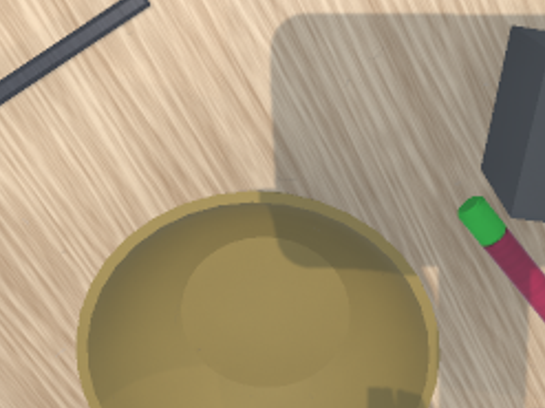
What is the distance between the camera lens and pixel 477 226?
24.3 cm

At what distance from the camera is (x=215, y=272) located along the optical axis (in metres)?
0.257

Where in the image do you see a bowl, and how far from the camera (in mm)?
(257, 349), 265 mm

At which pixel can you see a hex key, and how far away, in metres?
(12, 89), 0.241 metres

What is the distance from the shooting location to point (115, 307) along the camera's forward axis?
24.2cm

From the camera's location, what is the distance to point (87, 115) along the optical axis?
24.7 cm
